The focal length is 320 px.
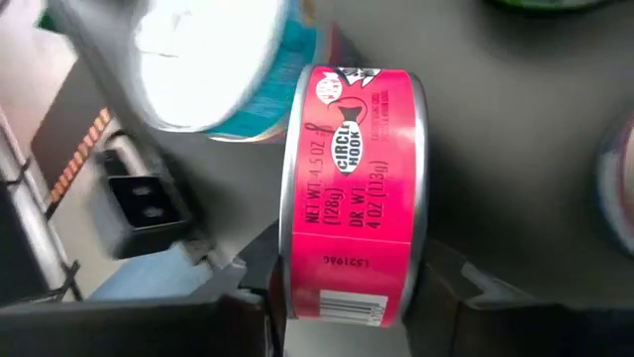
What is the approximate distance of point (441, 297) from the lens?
2.46 inches

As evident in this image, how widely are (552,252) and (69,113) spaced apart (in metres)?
0.41

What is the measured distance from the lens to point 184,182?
23.9 cm

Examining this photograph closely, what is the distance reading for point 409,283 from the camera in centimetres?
7.5

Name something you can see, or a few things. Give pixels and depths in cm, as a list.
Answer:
- pink-red tin (353,188): 7.3 cm

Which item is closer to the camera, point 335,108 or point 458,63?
point 335,108

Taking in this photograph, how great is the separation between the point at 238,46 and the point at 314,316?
94 millimetres

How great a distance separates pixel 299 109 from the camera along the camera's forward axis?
80 millimetres

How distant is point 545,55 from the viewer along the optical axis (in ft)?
0.44

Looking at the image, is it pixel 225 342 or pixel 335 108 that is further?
pixel 335 108

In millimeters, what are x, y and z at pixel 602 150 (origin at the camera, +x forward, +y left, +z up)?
(124, -111, 11)

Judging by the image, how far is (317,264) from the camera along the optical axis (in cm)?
7.5

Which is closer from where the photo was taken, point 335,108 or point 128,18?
point 335,108

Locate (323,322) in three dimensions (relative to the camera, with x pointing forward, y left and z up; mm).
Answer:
(180, -5, -81)

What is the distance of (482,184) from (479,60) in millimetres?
57

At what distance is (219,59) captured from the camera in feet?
0.40

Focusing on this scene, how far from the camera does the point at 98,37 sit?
0.988 ft
